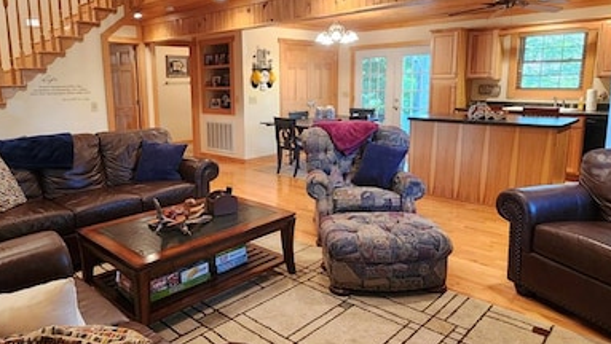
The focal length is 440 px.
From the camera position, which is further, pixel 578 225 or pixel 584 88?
pixel 584 88

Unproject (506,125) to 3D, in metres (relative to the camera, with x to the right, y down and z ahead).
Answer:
(2.00, -0.48, 4.56)

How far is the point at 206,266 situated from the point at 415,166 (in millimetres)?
3368

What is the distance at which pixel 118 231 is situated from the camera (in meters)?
2.54

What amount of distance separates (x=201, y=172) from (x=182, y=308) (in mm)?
1689

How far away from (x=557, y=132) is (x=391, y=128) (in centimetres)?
188

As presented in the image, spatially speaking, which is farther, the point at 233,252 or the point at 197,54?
the point at 197,54

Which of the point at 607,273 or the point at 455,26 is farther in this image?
the point at 455,26

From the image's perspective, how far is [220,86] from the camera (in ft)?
24.0

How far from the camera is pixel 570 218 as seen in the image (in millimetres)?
2844

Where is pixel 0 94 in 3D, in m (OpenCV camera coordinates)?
(-3.45, -0.88, 4.64)

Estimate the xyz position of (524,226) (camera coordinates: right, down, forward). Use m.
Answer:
(1.27, 0.32, 2.71)

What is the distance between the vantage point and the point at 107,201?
10.6 feet

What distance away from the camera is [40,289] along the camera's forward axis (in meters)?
1.07

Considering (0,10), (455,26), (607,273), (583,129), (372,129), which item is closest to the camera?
(607,273)

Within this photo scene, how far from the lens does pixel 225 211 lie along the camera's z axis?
2830 mm

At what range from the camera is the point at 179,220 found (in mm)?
2607

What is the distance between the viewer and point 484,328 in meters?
2.47

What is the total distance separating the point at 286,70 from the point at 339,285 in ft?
18.0

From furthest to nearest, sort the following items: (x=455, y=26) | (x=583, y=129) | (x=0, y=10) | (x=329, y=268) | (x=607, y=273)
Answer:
(x=455, y=26) > (x=583, y=129) > (x=0, y=10) > (x=329, y=268) > (x=607, y=273)

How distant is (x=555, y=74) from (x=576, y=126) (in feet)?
3.78

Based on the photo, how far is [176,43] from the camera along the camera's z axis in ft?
24.2

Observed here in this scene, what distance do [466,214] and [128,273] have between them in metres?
3.39
